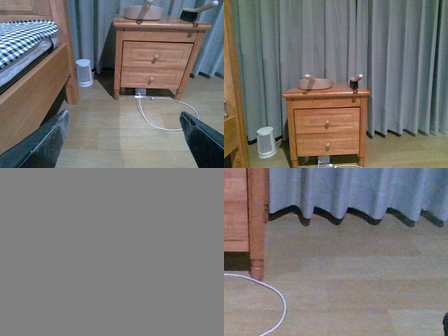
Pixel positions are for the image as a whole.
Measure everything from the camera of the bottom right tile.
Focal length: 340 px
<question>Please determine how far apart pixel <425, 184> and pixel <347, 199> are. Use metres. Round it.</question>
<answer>~0.27 m</answer>
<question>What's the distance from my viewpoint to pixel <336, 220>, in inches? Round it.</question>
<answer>52 in, roughly.</answer>
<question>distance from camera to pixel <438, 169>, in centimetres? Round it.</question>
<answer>Maybe 124 cm.</answer>
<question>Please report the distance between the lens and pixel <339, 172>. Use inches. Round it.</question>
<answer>I'd estimate 46 in.</answer>
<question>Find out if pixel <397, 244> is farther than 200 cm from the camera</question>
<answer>no</answer>
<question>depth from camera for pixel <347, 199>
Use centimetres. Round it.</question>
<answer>About 124 cm.</answer>
